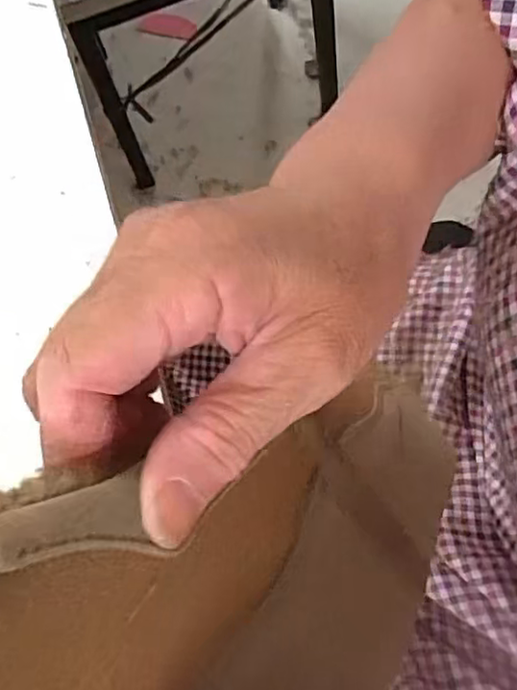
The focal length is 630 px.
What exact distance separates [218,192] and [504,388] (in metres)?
1.021

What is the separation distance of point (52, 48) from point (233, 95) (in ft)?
2.961

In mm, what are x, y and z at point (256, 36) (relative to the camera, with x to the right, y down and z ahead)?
(-1, -618, 1268)

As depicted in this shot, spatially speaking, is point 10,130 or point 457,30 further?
point 10,130

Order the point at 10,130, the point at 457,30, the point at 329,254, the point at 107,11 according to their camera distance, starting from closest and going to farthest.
1. the point at 329,254
2. the point at 457,30
3. the point at 10,130
4. the point at 107,11

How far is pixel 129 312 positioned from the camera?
15.0 centimetres

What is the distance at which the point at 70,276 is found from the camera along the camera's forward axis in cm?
36.8

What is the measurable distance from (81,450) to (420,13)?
249 millimetres

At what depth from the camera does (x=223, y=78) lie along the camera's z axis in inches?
49.50

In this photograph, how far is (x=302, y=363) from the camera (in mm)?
162

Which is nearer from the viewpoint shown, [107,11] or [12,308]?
[12,308]

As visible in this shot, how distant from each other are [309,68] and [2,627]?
1.276 m

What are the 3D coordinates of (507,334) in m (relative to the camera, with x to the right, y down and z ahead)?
(0.109, -0.005, 0.270)

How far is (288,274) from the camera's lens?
15.8cm

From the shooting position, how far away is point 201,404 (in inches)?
6.32

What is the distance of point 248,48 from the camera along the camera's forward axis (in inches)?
49.77

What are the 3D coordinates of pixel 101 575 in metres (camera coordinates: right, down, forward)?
(-0.035, 0.052, 0.145)

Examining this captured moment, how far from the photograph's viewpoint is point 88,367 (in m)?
0.151

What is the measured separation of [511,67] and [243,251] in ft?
0.617

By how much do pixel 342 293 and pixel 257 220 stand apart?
2.9 centimetres

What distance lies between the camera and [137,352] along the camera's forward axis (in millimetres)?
153

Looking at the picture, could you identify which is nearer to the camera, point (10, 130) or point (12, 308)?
point (12, 308)

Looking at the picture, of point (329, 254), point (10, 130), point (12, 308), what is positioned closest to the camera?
point (329, 254)
